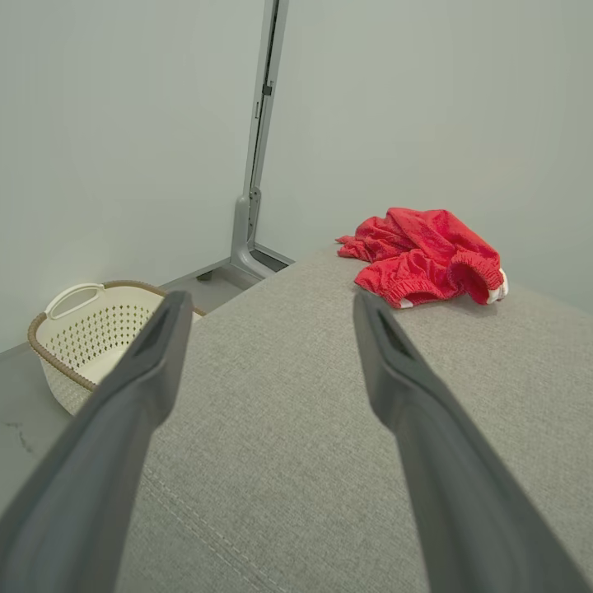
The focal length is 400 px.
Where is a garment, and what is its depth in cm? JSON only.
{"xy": [435, 262], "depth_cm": 43.7}
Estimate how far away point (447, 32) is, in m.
0.723
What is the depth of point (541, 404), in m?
0.315
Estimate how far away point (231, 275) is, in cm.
109.3
